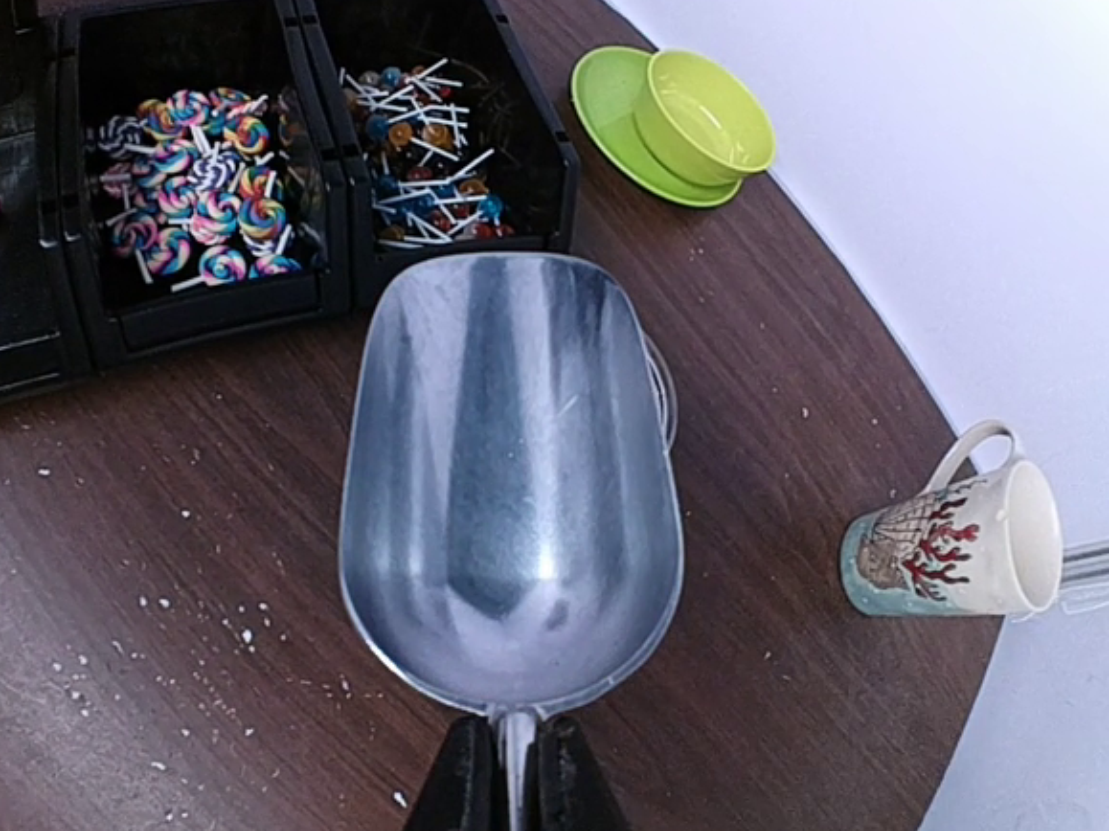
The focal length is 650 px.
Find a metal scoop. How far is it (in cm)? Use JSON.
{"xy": [510, 535], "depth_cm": 11.9}
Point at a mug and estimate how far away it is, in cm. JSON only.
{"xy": [970, 544], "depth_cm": 30.0}
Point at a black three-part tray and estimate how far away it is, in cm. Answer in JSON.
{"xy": [64, 313], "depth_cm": 22.1}
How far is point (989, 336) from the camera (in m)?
0.450
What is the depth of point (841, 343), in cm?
47.2
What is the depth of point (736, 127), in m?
0.451
